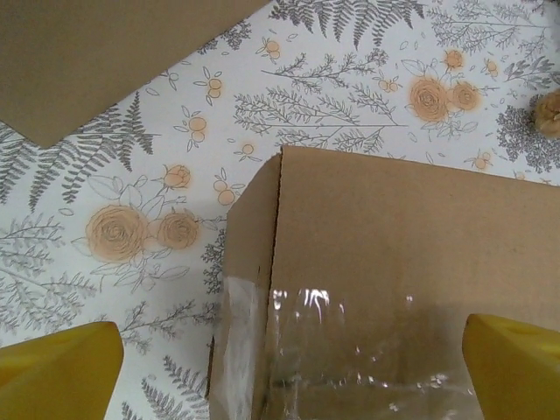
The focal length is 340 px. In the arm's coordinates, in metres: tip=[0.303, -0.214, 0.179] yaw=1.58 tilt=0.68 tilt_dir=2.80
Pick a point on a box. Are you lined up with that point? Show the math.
Box: pixel (362, 258)
Going straight down, the gripper lands at: (289, 335)
Offset right in the picture ≈ 0.022 m
Offset up in the picture ≈ 0.021 m
Picture right, in the arm's axes = (cos(yaw), sin(yaw)) = (cos(1.58), sin(1.58)) = (-0.009, 1.000)
Picture up, in the arm's axes = (-sin(yaw), cos(yaw)) = (-1.000, -0.009)
Move = offset right × picture right + offset up × picture up = 0.022 × (-0.009, 1.000) + 0.021 × (-1.000, -0.009) = (-0.021, 0.022) m
Target = tip + move = (0.303, -0.214) + (-0.021, 0.022) = (0.282, -0.192) m
Distance to move = √((-0.021)² + 0.022²) = 0.030 m
Lined up (within 0.02 m)? 0.030 ≥ 0.02, so no
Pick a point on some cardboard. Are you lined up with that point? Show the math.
Cardboard: pixel (74, 57)
Going straight down, the gripper lands at: (289, 335)
Offset right in the picture ≈ -0.091 m
Offset up in the picture ≈ 0.131 m
Picture right, in the arm's axes = (cos(yaw), sin(yaw)) = (cos(1.58), sin(1.58)) = (-0.009, 1.000)
Picture up, in the arm's axes = (-sin(yaw), cos(yaw)) = (-1.000, -0.009)
Move = offset right × picture right + offset up × picture up = -0.091 × (-0.009, 1.000) + 0.131 × (-1.000, -0.009) = (-0.130, -0.092) m
Target = tip + move = (0.303, -0.214) + (-0.130, -0.092) = (0.173, -0.306) m
Distance to move = √((-0.130)² + (-0.092)²) = 0.159 m
Lined up (within 0.02 m)? 0.159 ≥ 0.02, so no
